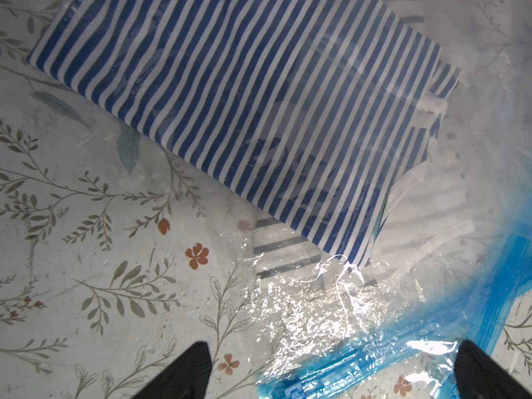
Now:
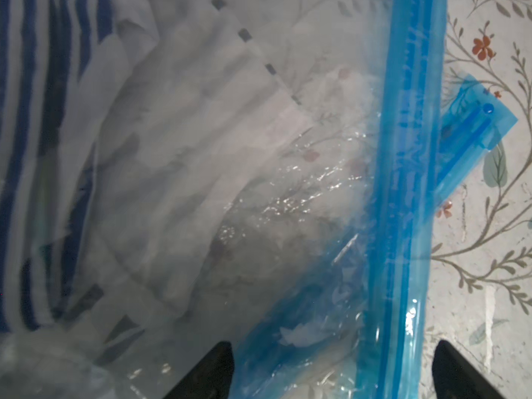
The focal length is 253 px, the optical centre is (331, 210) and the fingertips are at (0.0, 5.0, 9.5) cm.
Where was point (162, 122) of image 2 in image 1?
[416, 196]
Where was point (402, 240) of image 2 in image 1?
[496, 307]
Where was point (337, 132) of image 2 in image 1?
[478, 237]
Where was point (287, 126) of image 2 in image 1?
[466, 228]
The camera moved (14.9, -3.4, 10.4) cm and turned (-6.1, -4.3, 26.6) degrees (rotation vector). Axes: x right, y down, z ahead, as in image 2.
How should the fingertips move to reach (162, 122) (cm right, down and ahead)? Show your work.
Match in image 1: (416, 196)
Lens distortion: small
Without the rotation = (416, 196) rotated by (6.1, 4.3, -26.6) degrees = (416, 126)
Parallax in x = 416 - 162 = 254 px
Pixels from centre = 416 - 331 = 85 px
Depth = (focal length · move right - pixels from centre · move ahead) / parallax = (253 · 14.9 - 85 · 10.4) / 254 = (3769.7 - 884) / 254 = 2885.7 / 254 = 11.4 cm
Right of the camera ≈ -7.6 cm
Down from the camera ≈ -3.7 cm
From the fingertips = (right, down, depth) - fingertips = (-7.6, -3.7, 11.4) - (0.0, 5.0, 9.5) = (-7.6, -8.7, 1.9) cm
Is that point where the fingertips would close? no
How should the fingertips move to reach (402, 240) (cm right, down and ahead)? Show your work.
Match in image 1: (496, 307)
Lens distortion: small
Without the rotation = (496, 307) rotated by (6.1, 4.3, -26.6) degrees = (542, 192)
Parallax in x = 542 - 402 = 140 px
Pixels from centre = 542 - 331 = 211 px
Depth = (focal length · move right - pixels from centre · move ahead) / parallax = (253 · 14.9 - 211 · 10.4) / 140 = (3769.7 - 2194.4) / 140 = 1575.3 / 140 = 11.3 cm
Right of the camera = (x - centre x) · depth / focal length = (402 - 331) · 11.3 / 253 = 3.2 cm
Down from the camera = (y - centre y) · depth / focal length = (240 - 210) · 11.3 / 253 = 1.3 cm
From the fingertips = (right, down, depth) - fingertips = (3.2, 1.3, 11.3) - (0.0, 5.0, 9.5) = (3.2, -3.7, 1.8) cm
Is that point where the fingertips would close? no
